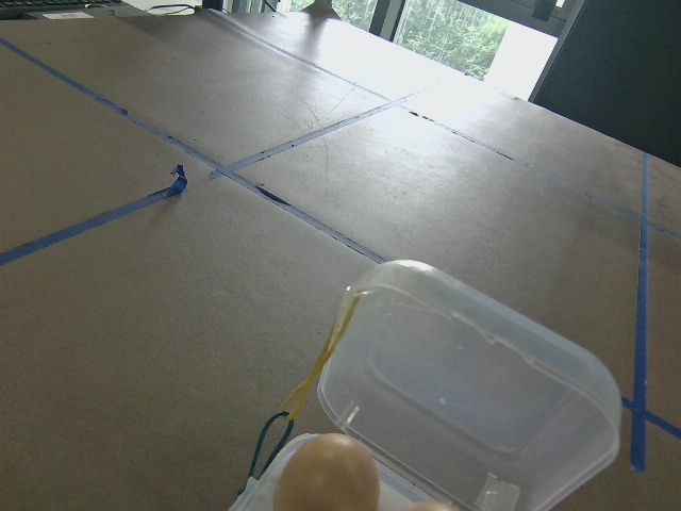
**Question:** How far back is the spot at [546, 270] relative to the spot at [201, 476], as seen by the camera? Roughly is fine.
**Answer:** 0.25 m

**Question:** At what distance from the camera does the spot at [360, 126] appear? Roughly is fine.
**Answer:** 0.66 m

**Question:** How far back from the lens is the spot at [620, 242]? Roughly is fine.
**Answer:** 0.60 m

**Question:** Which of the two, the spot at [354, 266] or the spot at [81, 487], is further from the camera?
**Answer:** the spot at [354, 266]

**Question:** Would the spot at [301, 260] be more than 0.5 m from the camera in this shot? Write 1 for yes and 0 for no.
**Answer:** 0

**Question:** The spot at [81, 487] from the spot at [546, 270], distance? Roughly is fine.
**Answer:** 0.43 m

